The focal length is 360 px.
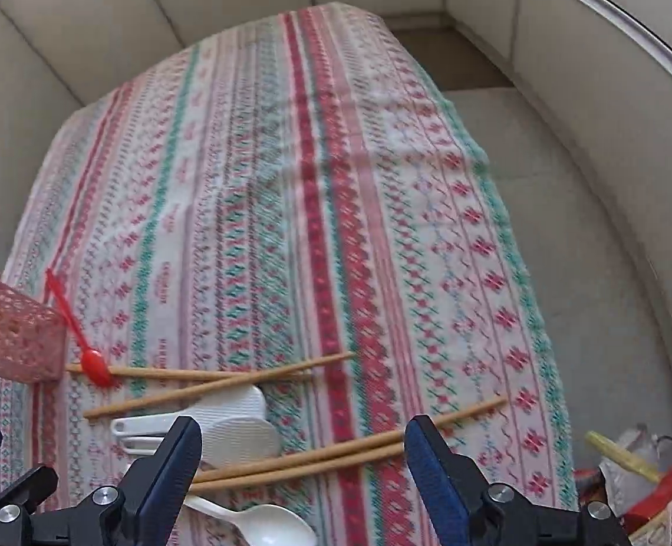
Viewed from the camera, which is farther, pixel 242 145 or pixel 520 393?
pixel 242 145

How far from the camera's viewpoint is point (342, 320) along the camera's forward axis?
255mm

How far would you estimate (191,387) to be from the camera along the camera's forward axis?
0.795 ft

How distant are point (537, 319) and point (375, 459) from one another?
0.502ft

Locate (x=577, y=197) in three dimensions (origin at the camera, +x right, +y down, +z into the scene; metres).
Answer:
(0.522, -0.184, 0.647)

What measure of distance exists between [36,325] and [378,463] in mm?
323

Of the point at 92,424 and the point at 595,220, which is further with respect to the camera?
the point at 595,220

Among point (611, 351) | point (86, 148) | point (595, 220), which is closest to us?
point (86, 148)

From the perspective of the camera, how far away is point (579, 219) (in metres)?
0.622

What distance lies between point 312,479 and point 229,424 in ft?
0.221

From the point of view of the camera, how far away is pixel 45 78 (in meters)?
0.724

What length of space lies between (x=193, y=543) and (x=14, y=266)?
1.460 ft

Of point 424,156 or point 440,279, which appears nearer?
point 440,279

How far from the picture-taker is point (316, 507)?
7.84 inches

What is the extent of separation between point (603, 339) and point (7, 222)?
1.257m

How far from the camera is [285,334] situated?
255 millimetres

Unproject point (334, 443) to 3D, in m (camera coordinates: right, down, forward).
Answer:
(0.000, 0.110, 0.217)

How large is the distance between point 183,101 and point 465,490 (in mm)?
526

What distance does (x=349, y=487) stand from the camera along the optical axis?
203 mm

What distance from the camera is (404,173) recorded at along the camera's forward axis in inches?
11.94

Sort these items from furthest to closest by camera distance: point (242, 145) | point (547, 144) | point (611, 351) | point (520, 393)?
point (547, 144) > point (611, 351) > point (242, 145) > point (520, 393)

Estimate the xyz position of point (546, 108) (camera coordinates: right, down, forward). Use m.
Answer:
(0.494, -0.404, 0.684)

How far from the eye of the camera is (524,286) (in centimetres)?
24.6
